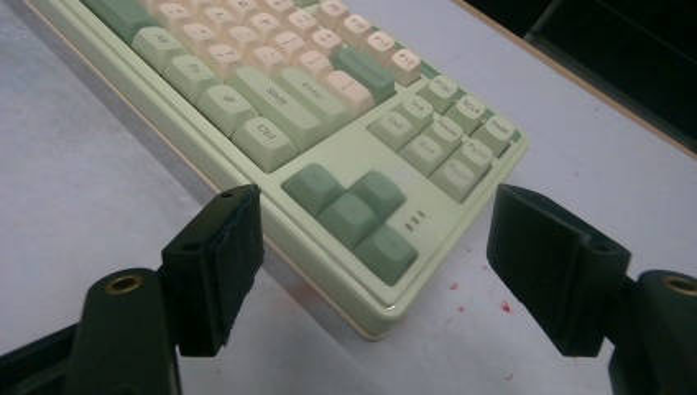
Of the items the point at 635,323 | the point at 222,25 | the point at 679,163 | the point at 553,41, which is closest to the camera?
the point at 635,323

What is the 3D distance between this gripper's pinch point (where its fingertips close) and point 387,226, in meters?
0.026

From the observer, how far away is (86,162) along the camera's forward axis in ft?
0.473

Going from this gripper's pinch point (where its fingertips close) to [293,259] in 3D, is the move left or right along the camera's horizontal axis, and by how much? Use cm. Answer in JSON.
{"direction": "left", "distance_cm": 3.0}

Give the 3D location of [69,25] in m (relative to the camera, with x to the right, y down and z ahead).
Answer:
(-0.130, -0.080, 0.166)

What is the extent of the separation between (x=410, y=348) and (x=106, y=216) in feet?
0.417

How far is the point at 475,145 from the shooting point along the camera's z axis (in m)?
0.177

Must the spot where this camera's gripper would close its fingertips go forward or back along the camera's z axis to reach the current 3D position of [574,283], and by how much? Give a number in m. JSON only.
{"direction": "back", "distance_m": 0.041}

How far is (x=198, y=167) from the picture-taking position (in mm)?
151

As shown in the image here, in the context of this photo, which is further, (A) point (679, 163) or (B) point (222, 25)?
(A) point (679, 163)

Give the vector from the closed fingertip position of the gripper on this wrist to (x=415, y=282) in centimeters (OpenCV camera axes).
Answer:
(1.6, 2.5, 2.2)

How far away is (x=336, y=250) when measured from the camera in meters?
0.131

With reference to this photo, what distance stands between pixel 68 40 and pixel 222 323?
0.183 metres

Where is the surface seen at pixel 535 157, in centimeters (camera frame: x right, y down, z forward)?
(13.8, -3.0, 26.2)

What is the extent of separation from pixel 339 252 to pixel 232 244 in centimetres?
5.8

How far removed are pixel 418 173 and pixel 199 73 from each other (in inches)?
4.21

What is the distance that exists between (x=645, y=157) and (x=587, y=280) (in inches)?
13.61

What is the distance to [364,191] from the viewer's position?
14.4cm

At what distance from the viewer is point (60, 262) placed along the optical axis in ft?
0.390

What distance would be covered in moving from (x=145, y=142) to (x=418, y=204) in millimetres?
124

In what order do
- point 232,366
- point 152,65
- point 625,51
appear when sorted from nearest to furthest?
point 232,366, point 152,65, point 625,51

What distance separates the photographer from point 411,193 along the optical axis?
15.9 cm

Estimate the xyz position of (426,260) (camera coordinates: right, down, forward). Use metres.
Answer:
(0.031, 0.025, 0.140)

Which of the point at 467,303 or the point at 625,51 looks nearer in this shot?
the point at 467,303

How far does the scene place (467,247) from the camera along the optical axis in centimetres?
18.3

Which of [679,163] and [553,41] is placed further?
[553,41]

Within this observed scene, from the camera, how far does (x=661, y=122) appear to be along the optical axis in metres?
1.329
